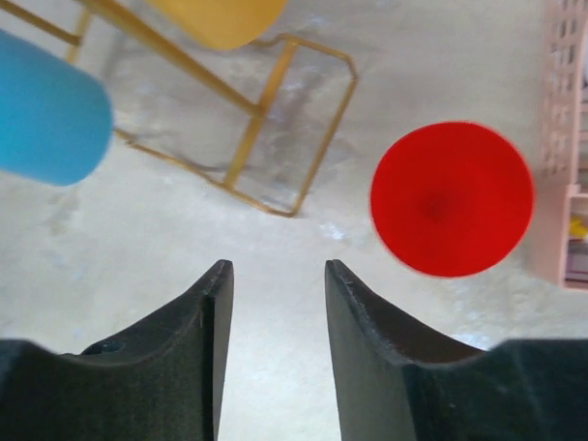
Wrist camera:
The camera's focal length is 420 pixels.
i need the depth for the surface at column 221, row 160
Use inches. 17.4
How far does the surface at column 151, row 276 lie from the point of view of this shot? Use inches. 18.1
please estimate depth for the surface at column 159, row 20
Use inches. 18.5
